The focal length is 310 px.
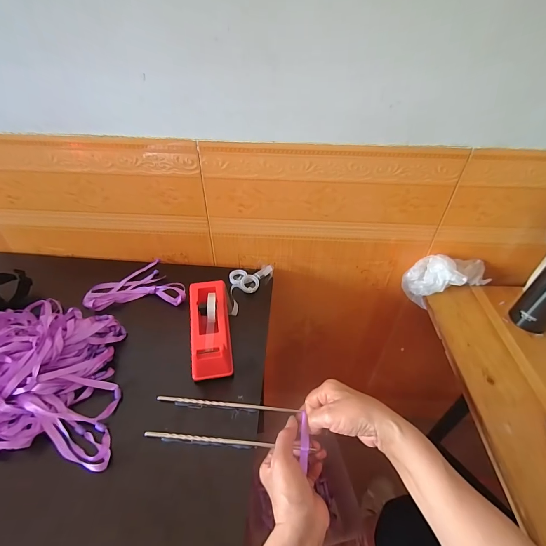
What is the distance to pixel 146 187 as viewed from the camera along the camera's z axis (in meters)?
0.579

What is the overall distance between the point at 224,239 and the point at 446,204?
438 mm

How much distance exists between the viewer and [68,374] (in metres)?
0.454

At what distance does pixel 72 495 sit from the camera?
0.372 metres

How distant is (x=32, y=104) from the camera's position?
565mm

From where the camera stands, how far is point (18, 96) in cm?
57.6

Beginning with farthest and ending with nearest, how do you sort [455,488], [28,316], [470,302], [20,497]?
[470,302]
[28,316]
[20,497]
[455,488]

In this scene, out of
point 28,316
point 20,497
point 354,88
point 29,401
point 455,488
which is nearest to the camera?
point 455,488

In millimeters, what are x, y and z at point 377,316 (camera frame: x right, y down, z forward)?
(272, 112, 809)

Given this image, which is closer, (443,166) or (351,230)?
(443,166)

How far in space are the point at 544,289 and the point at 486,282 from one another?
0.417 ft

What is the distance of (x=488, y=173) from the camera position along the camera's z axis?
536 millimetres

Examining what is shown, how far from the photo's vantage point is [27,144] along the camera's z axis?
1.759 feet

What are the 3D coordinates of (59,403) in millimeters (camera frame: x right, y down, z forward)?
(-295, 181, 431)

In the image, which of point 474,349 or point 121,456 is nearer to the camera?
point 121,456

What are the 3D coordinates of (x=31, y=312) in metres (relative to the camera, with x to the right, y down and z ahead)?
(-0.441, 0.072, 0.570)

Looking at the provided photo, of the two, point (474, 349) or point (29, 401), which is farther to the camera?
point (474, 349)

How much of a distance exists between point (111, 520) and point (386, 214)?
0.607 metres

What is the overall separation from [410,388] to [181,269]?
0.747 m

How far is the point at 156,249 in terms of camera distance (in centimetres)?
69.0

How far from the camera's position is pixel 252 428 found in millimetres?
427

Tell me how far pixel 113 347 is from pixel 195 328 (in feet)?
0.474

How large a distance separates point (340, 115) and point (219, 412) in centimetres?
50.3
